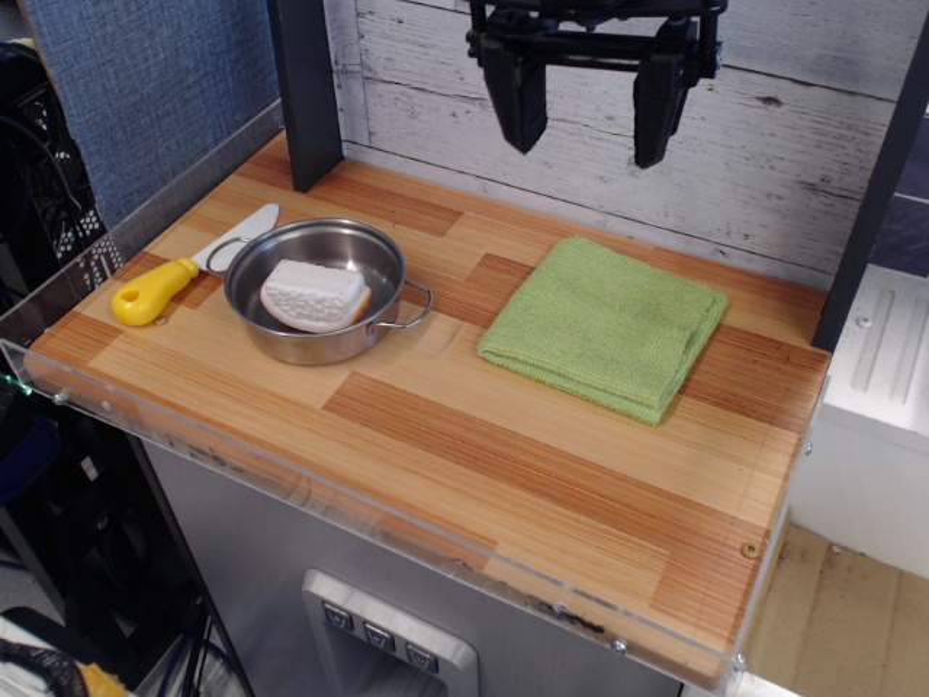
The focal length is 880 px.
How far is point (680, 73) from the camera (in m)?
0.325
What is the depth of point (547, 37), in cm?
34.9
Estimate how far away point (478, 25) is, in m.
0.355
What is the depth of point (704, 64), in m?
0.324
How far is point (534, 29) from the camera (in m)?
0.354
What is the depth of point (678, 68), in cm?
32.2
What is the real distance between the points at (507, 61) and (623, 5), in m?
0.051
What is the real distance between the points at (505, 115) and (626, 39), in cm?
5.8
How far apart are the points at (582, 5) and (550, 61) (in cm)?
3.3
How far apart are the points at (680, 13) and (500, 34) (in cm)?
7.2
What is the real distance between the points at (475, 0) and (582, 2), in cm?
4.6
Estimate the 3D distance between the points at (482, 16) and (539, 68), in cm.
3.5
